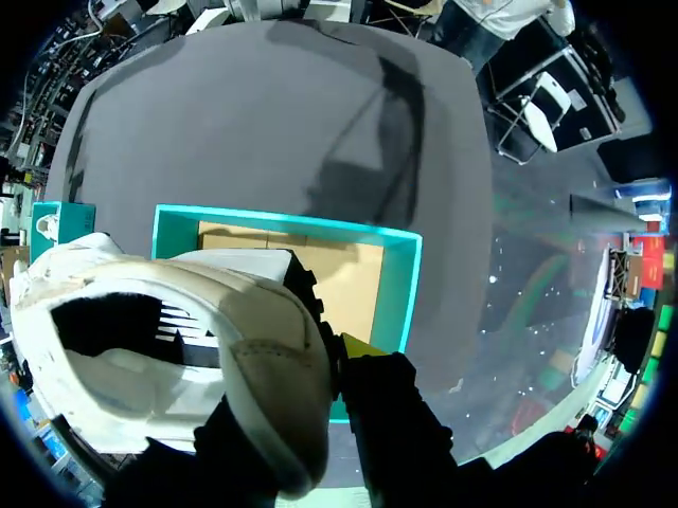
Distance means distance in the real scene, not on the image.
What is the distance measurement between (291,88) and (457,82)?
462 millimetres

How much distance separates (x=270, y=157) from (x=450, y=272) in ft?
1.44

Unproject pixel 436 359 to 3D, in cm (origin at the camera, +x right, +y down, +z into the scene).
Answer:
(24.6, 24.9, 44.2)

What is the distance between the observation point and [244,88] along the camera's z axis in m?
0.38

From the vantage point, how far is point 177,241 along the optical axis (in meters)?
0.31

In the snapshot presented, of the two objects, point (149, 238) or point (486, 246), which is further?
point (486, 246)

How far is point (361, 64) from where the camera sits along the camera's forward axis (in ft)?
1.30

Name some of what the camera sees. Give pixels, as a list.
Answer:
- white shoe (181, 361)

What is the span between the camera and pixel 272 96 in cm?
38.4

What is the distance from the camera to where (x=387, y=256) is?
1.287 feet

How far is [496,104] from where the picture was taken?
119.4 cm

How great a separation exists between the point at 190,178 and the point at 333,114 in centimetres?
32.3

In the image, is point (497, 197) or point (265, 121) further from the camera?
point (497, 197)

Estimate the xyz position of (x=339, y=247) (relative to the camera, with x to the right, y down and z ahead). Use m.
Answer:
(0.014, -0.011, 0.406)

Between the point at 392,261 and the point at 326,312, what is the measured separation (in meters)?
0.15

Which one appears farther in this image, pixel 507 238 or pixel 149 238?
pixel 507 238

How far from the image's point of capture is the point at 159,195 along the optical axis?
0.37m

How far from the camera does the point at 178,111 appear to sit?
0.36 metres
